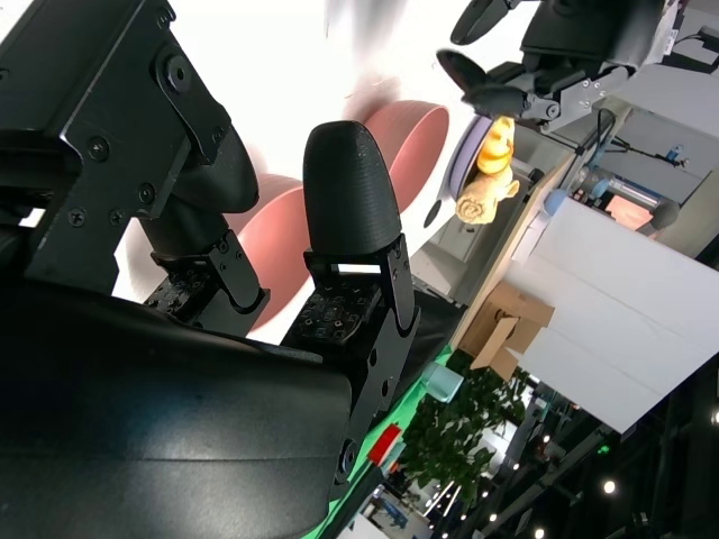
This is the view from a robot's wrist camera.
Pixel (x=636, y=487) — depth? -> Approximately 336.5cm.
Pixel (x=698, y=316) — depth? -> Approximately 180.3cm.
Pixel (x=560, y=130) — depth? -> Approximately 216.5cm.
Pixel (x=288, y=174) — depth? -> Approximately 35.9cm.
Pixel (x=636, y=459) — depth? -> Approximately 356.1cm.
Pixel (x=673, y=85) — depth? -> Approximately 300.9cm.
